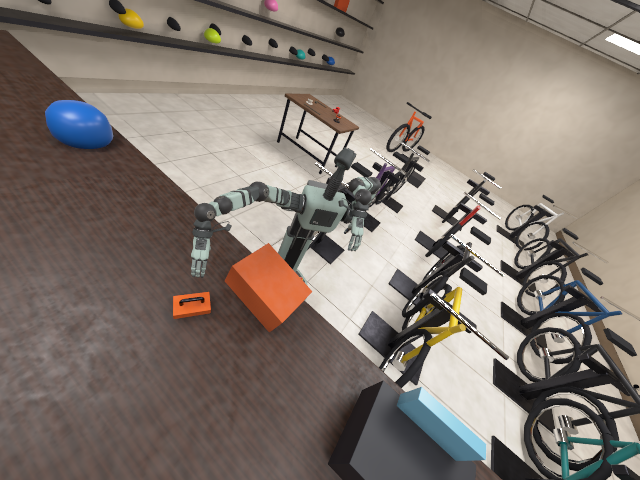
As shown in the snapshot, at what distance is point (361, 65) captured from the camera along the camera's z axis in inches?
313.91

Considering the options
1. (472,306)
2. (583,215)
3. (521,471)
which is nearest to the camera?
(521,471)

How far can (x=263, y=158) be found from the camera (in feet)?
12.86

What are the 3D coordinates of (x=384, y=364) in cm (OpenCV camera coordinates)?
(59.7, 115.1, 216.3)

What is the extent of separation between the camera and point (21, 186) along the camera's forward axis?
1.11 metres

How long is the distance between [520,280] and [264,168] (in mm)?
4976

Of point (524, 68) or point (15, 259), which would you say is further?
point (524, 68)

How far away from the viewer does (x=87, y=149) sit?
139.8 centimetres

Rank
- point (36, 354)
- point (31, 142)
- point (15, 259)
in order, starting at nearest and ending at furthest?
point (36, 354) → point (15, 259) → point (31, 142)

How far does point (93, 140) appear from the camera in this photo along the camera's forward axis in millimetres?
1375

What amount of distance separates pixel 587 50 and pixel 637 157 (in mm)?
2812

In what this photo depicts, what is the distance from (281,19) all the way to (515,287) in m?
6.87

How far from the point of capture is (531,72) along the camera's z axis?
19.540 ft

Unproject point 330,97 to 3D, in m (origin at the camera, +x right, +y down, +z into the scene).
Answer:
(0.359, -4.877, 8.004)

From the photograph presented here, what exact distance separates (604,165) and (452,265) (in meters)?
7.06

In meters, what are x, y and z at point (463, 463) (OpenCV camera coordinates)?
(0.517, 0.806, 0.843)

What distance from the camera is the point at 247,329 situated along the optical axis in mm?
1052

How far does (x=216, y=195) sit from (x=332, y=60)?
590.5cm

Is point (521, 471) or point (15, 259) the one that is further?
point (521, 471)

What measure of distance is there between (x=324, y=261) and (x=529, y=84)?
24.884 ft

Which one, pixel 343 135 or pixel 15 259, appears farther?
pixel 343 135

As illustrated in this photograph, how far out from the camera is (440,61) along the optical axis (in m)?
6.82

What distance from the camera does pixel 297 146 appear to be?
425.6 centimetres
